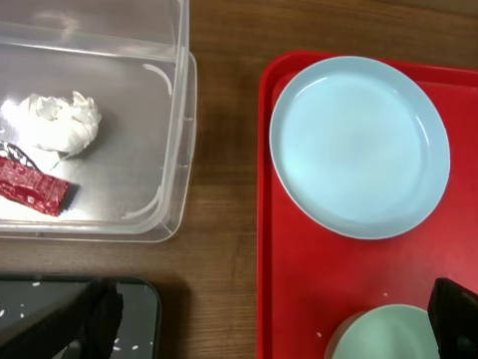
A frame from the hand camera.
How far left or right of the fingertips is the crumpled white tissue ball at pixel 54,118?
Should be 17.9 cm left.
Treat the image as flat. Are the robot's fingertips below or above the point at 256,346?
In the image, the robot's fingertips are above the point at 256,346.
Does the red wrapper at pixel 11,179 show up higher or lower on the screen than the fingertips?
In the image, the red wrapper at pixel 11,179 appears higher than the fingertips.
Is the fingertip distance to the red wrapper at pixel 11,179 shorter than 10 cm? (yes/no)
No
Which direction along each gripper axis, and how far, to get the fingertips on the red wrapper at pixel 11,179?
The gripper should go 21.2 cm left, 4.0 cm down and 16.1 cm forward.
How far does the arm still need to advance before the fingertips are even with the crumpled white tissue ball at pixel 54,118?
Still 18.5 cm.
